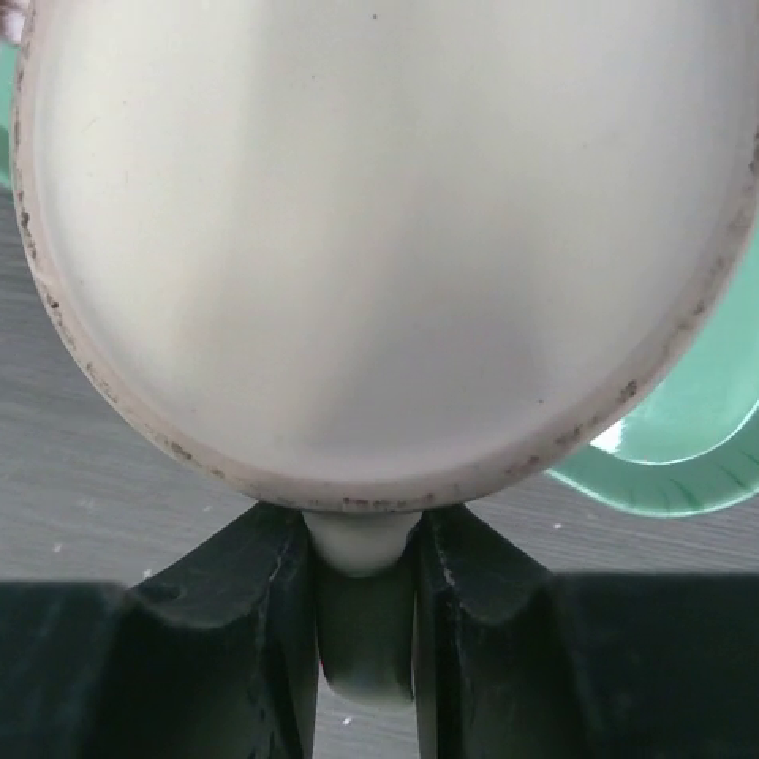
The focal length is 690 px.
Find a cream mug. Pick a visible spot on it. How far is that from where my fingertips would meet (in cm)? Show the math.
Where the fingertips would meet: pixel (365, 470), depth ≈ 14.9 cm
Cream mug: pixel (389, 212), depth ≈ 9.9 cm
Ahead = object depth - fingertip depth = 9.9 - 14.9 = -5.0 cm
Right of the fingertips ≈ 0.5 cm
Down from the fingertips ≈ -4.3 cm
Distance = sqrt(ahead^2 + right^2 + down^2) = sqrt((-5.0)^2 + 0.5^2 + (-4.3)^2) = 6.6 cm
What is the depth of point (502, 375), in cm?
9.8
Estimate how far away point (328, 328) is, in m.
0.10
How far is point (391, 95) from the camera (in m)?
0.10
